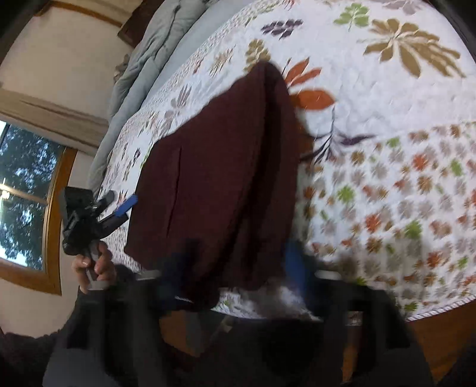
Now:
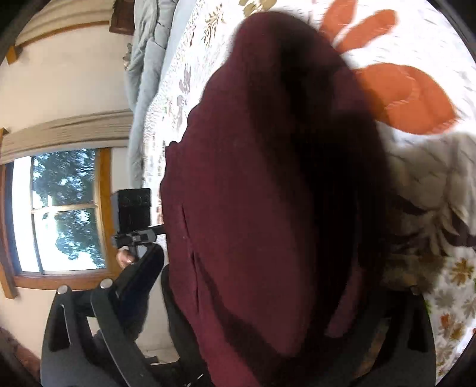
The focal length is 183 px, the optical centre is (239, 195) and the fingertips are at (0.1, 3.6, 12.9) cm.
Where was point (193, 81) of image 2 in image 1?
[190, 99]
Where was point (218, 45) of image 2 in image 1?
[221, 78]
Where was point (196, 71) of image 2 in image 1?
[196, 93]
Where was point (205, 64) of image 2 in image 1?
[206, 89]
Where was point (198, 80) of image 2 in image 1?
[197, 99]
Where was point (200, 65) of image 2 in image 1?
[201, 88]
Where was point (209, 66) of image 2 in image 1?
[209, 91]
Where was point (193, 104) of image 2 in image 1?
[189, 116]
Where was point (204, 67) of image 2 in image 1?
[204, 91]
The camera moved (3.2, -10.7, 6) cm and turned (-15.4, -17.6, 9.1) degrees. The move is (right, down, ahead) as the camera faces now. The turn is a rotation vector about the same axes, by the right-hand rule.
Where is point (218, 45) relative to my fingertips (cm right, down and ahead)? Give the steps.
Same point in image 1: (221, 78)
Lens distortion: too large to triangulate
Estimated depth ≈ 16.9 cm
Right of the camera ≈ -2.6 cm
Down from the camera ≈ -18.6 cm
Offset = (right, down, depth) − fingertips = (-2.6, -18.6, 16.9) − (0.1, 3.6, 12.9) = (-2.7, -22.2, 4.0) cm
Between the fingers? no
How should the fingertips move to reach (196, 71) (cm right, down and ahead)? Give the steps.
Same point in image 1: (196, 93)
Lens distortion: too large to triangulate
Estimated depth ≈ 23.7 cm
Right of the camera ≈ -6.7 cm
Down from the camera ≈ -19.7 cm
Offset = (right, down, depth) − fingertips = (-6.7, -19.7, 23.7) − (0.1, 3.6, 12.9) = (-6.8, -23.3, 10.8) cm
Between the fingers? no
